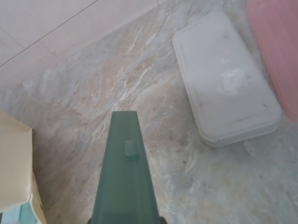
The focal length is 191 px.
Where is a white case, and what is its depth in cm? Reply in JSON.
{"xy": [224, 77], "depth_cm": 26.2}
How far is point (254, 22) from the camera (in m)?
0.299
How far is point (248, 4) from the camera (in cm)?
31.6
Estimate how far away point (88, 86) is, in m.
0.459
